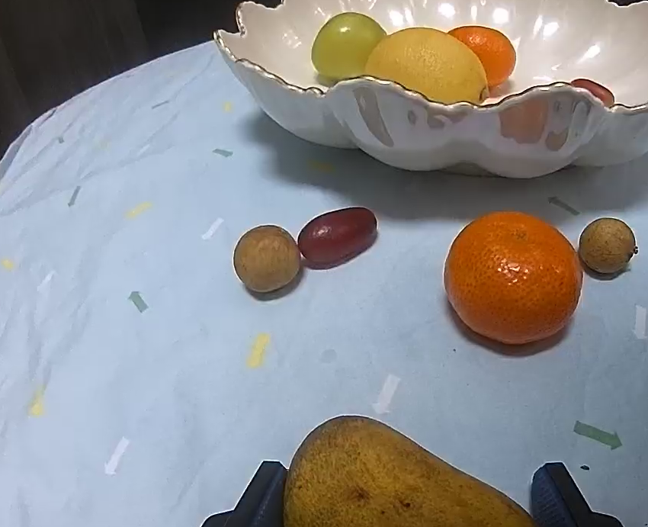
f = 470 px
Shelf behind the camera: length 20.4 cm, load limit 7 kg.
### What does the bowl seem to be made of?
Glossy glazed ceramic

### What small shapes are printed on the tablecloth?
Arrows

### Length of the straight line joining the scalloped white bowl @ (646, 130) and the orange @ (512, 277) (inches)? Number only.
3.8

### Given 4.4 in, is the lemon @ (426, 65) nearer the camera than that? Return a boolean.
False

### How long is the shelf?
The shelf is 20.4 cm long.

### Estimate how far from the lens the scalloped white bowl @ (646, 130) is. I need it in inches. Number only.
5.9

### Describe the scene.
A light blue cloth covers a table with a shiny white bowl of fruit at the back. An orange citrus fruit, two small round tan fruits and a dark red oval fruit lie on the cloth. In the foreground, a large yellow-brown fruit sits between two dark gripper fingers.

